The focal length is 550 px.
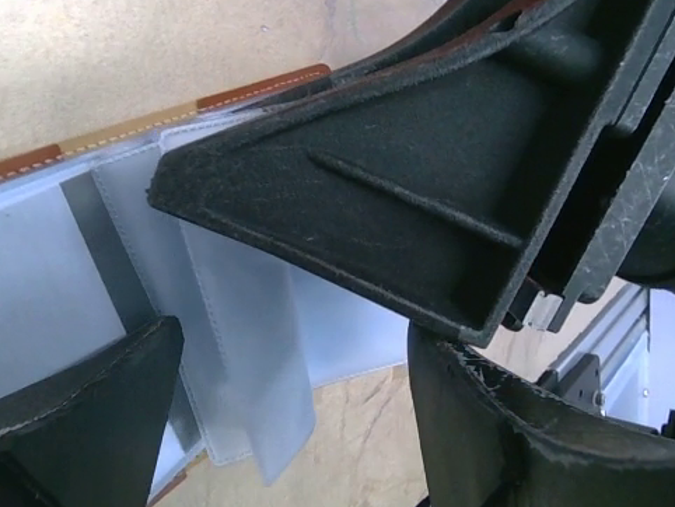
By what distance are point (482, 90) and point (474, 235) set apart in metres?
0.031

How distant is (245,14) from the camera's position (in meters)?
0.171

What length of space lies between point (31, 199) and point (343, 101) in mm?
74

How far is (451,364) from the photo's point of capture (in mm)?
106

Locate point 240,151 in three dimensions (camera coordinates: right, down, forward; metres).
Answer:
(-0.020, -0.021, 0.112)

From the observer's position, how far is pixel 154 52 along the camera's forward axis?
0.484 ft

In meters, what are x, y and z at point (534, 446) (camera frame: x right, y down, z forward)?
(0.024, 0.023, 0.067)

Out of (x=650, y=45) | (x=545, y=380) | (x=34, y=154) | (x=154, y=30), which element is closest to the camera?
(x=650, y=45)

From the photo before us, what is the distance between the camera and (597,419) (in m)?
0.082

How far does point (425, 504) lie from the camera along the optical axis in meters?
0.283

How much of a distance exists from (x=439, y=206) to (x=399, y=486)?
19.2 cm

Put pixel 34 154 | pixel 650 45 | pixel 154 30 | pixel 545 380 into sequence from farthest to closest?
pixel 545 380
pixel 154 30
pixel 34 154
pixel 650 45

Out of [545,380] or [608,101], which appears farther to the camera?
[545,380]

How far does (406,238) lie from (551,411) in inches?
1.86

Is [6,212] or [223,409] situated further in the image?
[223,409]

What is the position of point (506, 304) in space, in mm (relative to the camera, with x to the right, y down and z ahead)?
(35, 11, 115)

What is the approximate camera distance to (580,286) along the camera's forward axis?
123mm

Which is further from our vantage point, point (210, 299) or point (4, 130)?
point (210, 299)

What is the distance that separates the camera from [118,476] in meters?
0.101

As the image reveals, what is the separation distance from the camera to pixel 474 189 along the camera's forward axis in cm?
11.7

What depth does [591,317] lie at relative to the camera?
1.562 ft

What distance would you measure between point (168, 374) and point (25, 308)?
0.121ft

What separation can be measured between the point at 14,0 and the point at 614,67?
13.0cm
